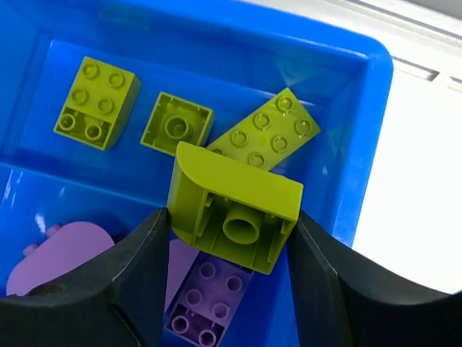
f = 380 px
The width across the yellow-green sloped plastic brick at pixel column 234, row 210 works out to five centimetres.
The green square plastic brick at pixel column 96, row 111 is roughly three centimetres across.
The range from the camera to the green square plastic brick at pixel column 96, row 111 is twenty-one centimetres.
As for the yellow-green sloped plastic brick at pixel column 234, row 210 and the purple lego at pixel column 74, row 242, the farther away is the purple lego.
